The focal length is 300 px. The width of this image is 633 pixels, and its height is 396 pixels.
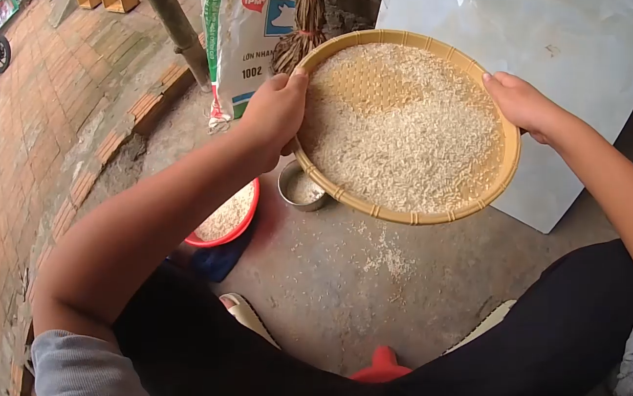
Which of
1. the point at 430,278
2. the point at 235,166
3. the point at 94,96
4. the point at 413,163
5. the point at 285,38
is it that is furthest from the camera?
the point at 94,96

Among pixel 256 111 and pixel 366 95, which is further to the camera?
pixel 366 95

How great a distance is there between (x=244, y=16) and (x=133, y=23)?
1078 mm

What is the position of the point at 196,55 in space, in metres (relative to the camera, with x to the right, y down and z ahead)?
(-0.383, -0.418, 0.795)

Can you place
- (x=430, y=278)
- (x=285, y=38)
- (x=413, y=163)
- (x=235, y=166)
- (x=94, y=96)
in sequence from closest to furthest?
(x=235, y=166) < (x=413, y=163) < (x=430, y=278) < (x=285, y=38) < (x=94, y=96)

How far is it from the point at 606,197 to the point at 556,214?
0.49 m

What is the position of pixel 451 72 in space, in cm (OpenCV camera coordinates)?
(17.3, -16.3, 34.0)

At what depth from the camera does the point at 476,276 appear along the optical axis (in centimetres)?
63.0

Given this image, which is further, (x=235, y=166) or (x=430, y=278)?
(x=430, y=278)

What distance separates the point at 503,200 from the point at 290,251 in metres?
0.55

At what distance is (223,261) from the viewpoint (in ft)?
2.36

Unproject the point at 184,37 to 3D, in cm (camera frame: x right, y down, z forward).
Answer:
(-38.6, -42.8, 69.4)

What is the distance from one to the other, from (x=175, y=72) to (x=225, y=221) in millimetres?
613

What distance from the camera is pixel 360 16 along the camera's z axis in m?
0.81

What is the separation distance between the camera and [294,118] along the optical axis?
27.8 cm

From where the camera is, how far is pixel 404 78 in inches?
13.21

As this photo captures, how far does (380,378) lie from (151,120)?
990 mm

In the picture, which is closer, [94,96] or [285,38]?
[285,38]

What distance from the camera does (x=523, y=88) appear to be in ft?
0.86

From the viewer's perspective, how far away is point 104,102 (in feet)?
3.33

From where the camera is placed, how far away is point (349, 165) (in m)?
0.28

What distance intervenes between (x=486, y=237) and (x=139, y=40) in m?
1.60

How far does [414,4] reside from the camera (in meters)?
0.51
